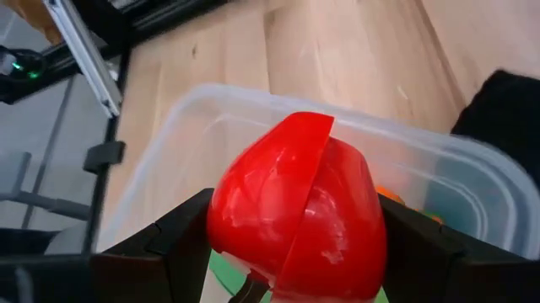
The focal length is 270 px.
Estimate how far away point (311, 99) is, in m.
0.226
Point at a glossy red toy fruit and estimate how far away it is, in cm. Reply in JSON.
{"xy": [297, 223], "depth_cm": 6.5}
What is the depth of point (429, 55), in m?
0.198
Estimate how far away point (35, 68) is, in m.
0.442
